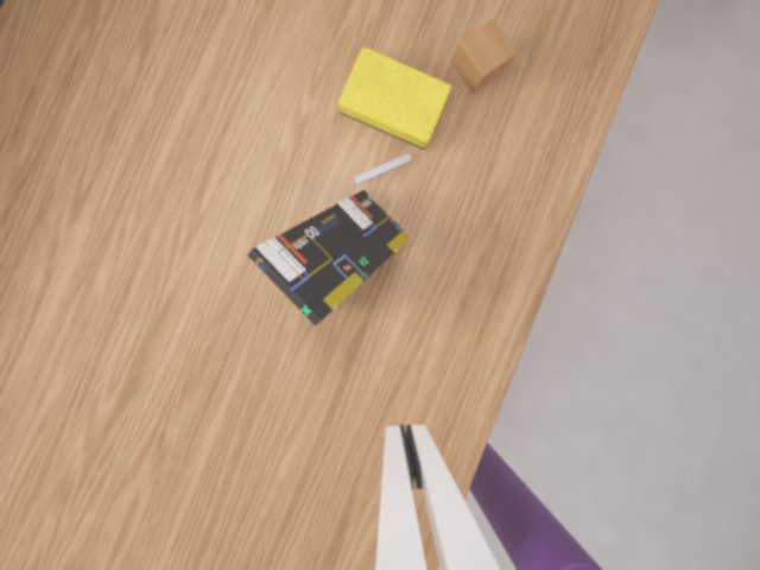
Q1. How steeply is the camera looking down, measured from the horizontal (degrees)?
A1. 87

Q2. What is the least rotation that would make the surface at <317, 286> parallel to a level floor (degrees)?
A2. 54

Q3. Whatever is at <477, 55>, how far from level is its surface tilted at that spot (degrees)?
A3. 1

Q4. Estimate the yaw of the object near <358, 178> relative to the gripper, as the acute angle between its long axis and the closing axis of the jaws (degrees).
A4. 22

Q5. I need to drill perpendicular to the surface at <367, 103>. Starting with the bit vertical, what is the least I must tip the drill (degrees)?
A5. 0

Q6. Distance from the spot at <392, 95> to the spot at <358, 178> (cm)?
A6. 10

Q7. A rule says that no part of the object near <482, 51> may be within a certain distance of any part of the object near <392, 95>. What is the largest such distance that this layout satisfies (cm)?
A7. 3

